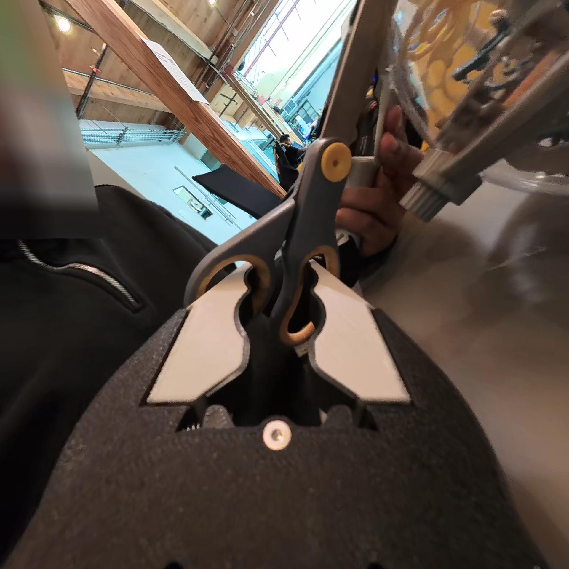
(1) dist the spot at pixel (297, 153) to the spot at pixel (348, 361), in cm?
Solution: about 258.6 cm
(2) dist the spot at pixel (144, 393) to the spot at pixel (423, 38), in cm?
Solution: about 15.3 cm
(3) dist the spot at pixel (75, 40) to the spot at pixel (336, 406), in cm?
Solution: about 461.6 cm
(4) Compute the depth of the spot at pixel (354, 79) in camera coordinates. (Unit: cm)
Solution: about 10.7 cm
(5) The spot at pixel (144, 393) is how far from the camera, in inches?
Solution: about 2.5 in
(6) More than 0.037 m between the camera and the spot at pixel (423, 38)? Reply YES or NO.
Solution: YES
